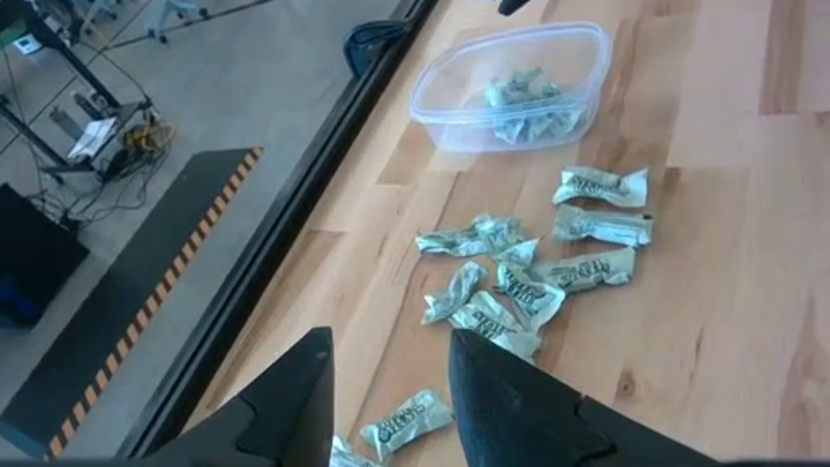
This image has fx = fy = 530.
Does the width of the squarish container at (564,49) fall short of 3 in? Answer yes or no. no
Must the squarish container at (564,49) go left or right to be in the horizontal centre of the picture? left
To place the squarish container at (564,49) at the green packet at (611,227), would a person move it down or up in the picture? down
